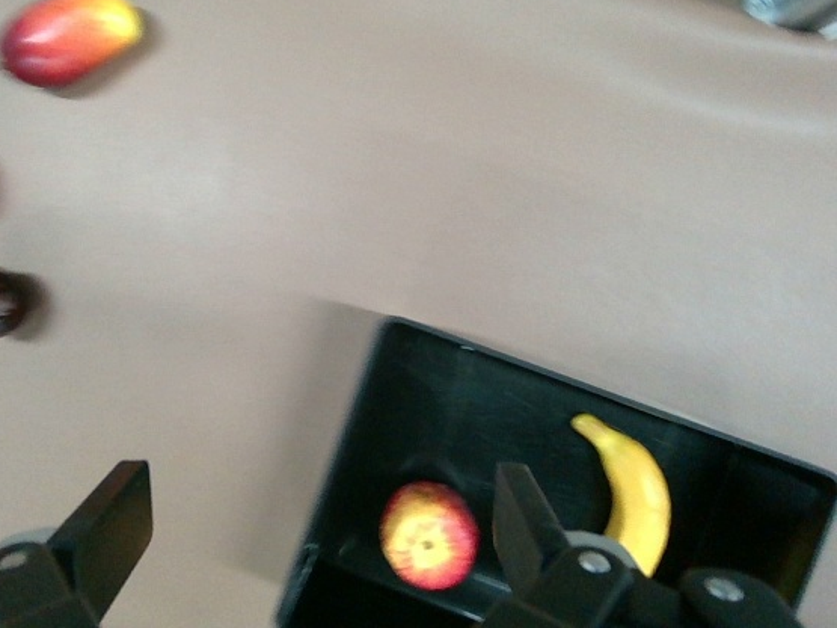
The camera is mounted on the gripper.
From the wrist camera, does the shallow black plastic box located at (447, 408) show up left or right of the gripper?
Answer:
right
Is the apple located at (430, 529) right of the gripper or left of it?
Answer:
right
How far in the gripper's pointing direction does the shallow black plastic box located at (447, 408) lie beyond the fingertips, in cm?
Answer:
about 32.6 cm
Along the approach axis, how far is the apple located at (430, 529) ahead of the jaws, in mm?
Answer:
about 254 mm
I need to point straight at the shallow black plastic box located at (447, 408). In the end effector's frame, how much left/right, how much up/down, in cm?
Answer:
right by 8.4 cm, down by 8.2 cm
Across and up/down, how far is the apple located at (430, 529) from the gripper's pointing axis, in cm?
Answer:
right by 6.3 cm, down by 15.1 cm
